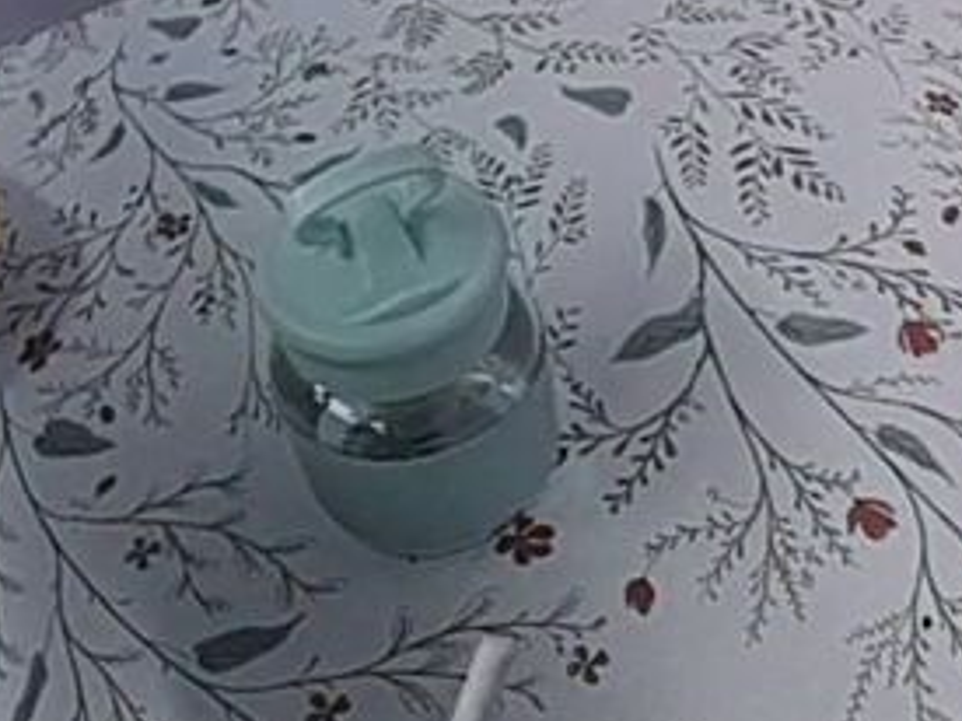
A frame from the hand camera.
Query: Depth to the pale blue-grey bottle, please. (in cm) No need to be exact. Tell me briefly.
Result: 30 cm.
Query: Width of the pale blue-grey bottle please. (in cm) No need to be exact. Tell me briefly.
Result: About 7 cm.
